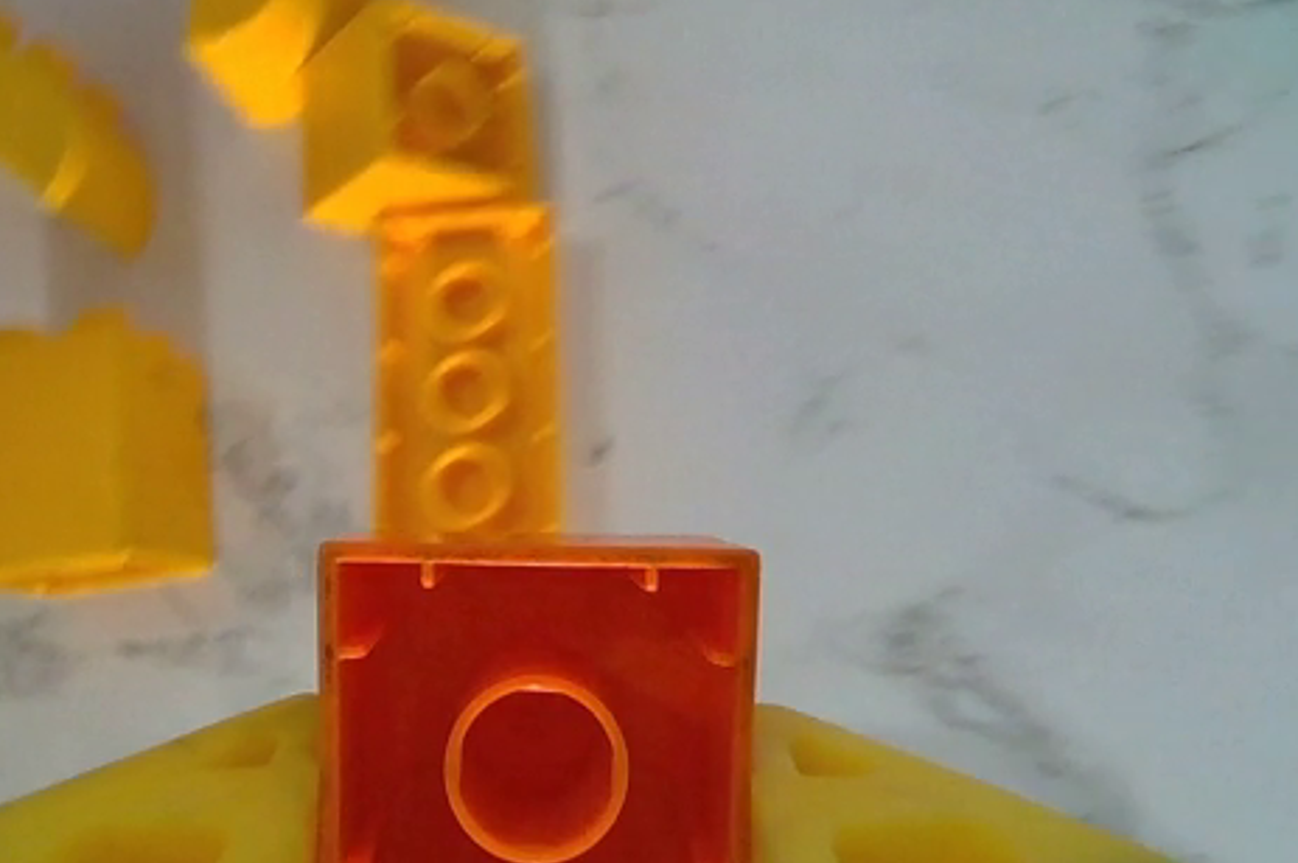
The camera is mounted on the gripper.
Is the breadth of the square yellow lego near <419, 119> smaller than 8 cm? yes
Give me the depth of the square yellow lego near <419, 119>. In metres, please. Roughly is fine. roughly 0.19 m
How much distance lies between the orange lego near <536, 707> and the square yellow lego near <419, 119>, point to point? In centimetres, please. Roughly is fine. roughly 13 cm
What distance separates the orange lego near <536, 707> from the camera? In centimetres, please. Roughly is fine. roughly 8 cm
